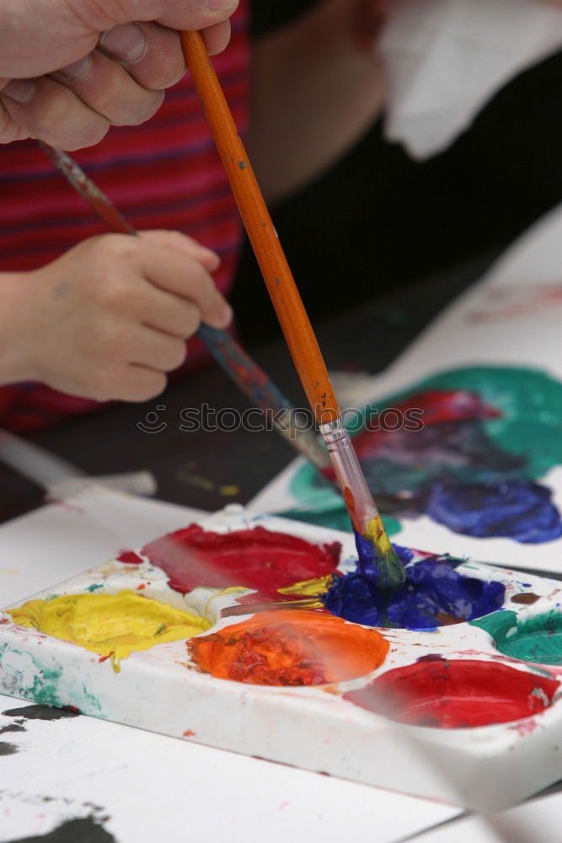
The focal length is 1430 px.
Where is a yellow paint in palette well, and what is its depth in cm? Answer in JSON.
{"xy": [110, 621], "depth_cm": 33.2}
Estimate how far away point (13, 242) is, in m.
0.494
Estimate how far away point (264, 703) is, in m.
0.293
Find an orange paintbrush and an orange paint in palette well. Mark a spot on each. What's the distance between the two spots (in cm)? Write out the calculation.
Orange paintbrush: pixel (294, 319), depth ≈ 33.8 cm
Orange paint in palette well: pixel (289, 650), depth ≈ 31.2 cm
Gap across the image ≈ 7.4 cm
Depth gap = 33.8 - 31.2 = 2.6 cm
Straight-line distance = √(gap across the image² + depth gap²) = √(7.4² + 2.6²) = 7.8 cm
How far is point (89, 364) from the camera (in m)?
0.398
